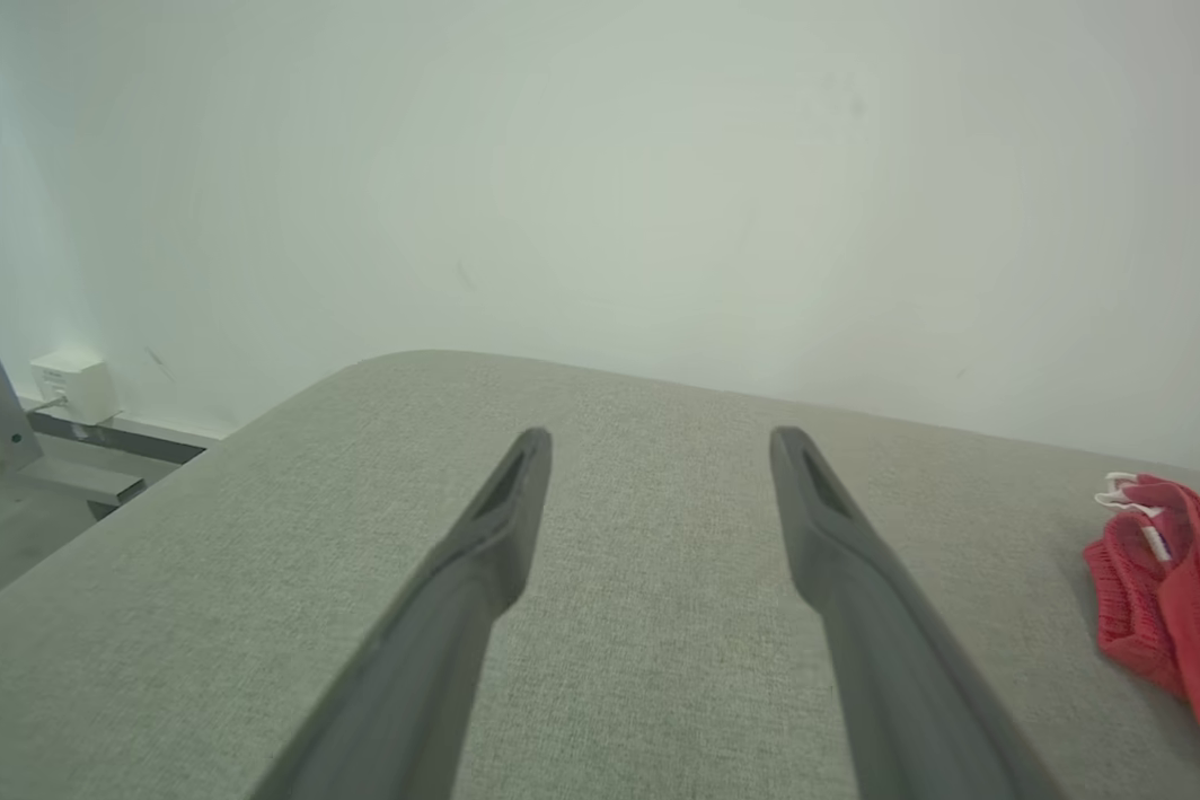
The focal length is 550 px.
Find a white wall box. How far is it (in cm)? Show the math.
Location: (72, 385)
Edges: (66, 346), (82, 423)
Size in pixels = sqrt((82 - 66)^2 + (423 - 346)^2) = 79 px
Physical size ≈ 11.6 cm
Depth = focal length * physical size / size in pixels = 550 * 11.6 / 79 = 80.8 cm
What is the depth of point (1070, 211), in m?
0.537
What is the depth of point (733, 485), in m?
0.341
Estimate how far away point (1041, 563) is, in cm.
30.6
